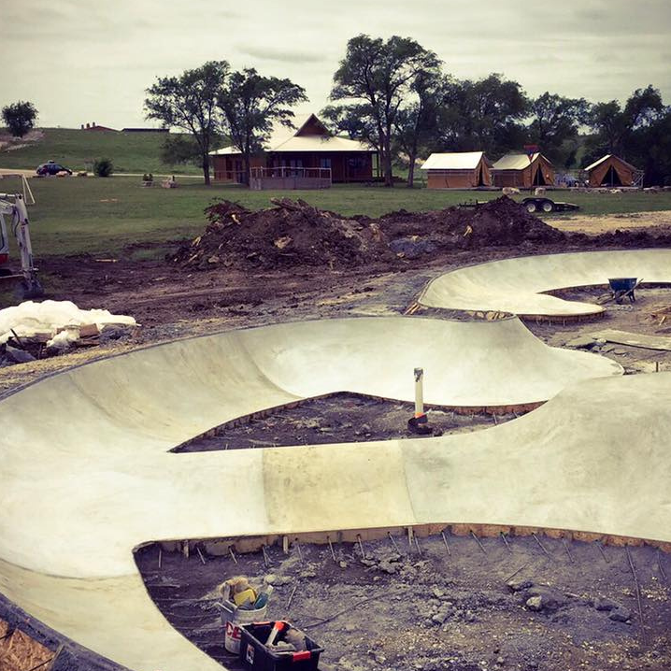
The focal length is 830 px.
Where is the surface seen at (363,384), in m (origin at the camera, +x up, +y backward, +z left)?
(-1.00, -16.78, -0.56)

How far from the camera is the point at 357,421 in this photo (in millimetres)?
14931

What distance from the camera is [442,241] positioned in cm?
3498

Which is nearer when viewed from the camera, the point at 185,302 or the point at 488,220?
the point at 185,302

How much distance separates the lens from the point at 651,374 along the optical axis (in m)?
12.0

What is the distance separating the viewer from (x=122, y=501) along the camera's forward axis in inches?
413

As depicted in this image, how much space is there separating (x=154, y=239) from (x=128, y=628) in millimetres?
30766

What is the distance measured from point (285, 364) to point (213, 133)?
52942mm

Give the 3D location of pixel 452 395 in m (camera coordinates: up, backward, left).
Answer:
(-1.15, -15.80, -2.24)

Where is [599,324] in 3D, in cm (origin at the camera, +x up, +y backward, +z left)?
(30, -2288, -731)

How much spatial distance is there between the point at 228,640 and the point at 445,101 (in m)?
73.7

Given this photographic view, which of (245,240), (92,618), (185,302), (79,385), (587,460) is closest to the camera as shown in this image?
(92,618)

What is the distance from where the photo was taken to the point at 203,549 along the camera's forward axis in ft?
33.1

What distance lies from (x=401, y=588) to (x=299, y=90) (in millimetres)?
62105

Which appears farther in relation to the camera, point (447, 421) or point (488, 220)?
point (488, 220)

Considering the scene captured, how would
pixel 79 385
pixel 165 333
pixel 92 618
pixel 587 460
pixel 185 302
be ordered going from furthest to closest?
pixel 185 302 → pixel 165 333 → pixel 79 385 → pixel 587 460 → pixel 92 618

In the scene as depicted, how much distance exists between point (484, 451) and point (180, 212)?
117ft

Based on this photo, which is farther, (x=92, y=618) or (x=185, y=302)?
(x=185, y=302)

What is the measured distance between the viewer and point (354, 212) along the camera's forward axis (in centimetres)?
4536

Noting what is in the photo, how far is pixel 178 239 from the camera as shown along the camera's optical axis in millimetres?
37276

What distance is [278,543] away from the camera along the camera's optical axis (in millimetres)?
10241

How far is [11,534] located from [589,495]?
6.93 m

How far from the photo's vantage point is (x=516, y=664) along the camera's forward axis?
25.3 feet
